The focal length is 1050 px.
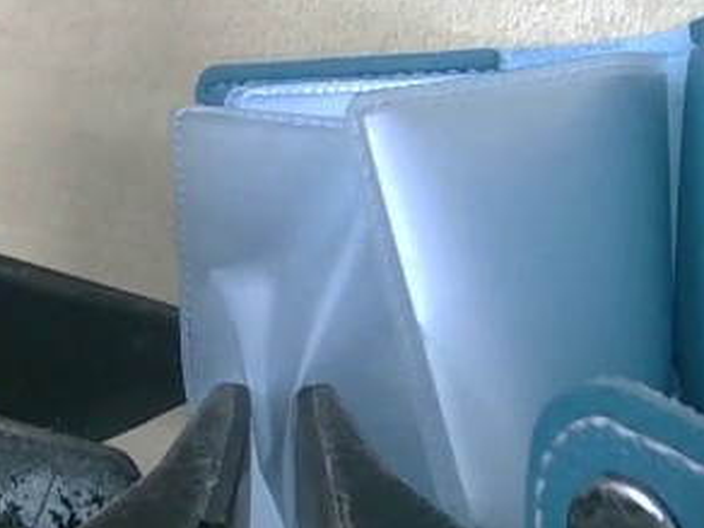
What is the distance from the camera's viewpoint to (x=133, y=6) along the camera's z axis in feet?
0.667

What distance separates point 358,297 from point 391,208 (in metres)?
0.014

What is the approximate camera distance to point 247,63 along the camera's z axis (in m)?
0.171

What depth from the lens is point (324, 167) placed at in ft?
0.491

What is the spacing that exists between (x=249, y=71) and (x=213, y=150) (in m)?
0.018

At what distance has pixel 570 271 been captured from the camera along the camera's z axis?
13.6 centimetres

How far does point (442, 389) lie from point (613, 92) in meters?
0.046

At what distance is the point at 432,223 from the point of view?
13.7 cm

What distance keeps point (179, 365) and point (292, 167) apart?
1.50 inches

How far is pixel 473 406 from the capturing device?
0.134 meters

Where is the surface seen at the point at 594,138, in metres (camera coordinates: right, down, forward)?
(0.031, -0.016, 0.140)

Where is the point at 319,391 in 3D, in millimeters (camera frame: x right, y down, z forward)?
(-5, 17, 139)

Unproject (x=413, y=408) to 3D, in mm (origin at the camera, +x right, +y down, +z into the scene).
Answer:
(8, 19, 138)

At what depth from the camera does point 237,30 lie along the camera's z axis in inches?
7.47

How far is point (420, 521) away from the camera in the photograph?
0.311ft

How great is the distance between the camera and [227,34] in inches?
7.51
